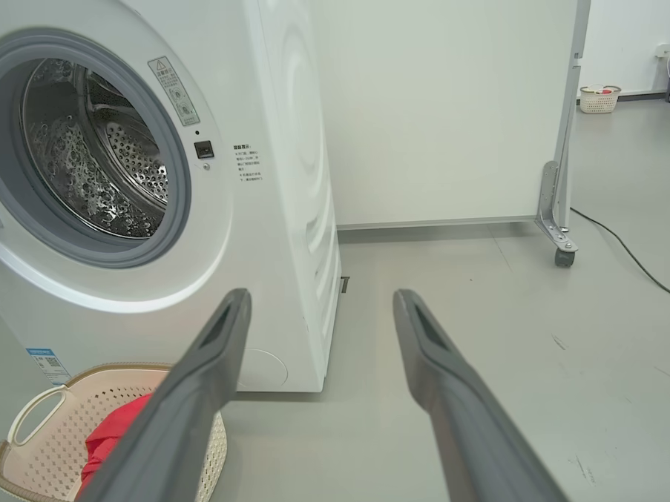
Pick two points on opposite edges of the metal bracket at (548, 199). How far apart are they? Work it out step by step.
Physical span: about 21.0 cm
Edges: (542, 172), (560, 249)
Span in the image = sqrt((560 - 542)^2 + (249 - 172)^2) = 79 px
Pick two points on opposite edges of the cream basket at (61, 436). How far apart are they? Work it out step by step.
Physical span: about 21.7 cm
Edges: (17, 498), (114, 364)
Span in the image = sqrt((114 - 17)^2 + (498 - 364)^2) = 165 px
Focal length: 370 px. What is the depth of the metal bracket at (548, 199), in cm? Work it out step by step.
Depth = focal length * physical span / span in the image = 370 * 21.0 / 79 = 98.4 cm
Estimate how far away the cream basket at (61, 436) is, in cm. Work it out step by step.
Depth = focal length * physical span / span in the image = 370 * 21.7 / 165 = 48.7 cm
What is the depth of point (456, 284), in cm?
90.2
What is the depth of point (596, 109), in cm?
218.5
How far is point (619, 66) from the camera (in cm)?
228.2
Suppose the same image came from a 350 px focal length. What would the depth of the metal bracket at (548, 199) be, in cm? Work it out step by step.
Depth = focal length * physical span / span in the image = 350 * 21.0 / 79 = 93.0 cm
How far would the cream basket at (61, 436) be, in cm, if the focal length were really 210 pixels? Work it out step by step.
Depth = focal length * physical span / span in the image = 210 * 21.7 / 165 = 27.6 cm
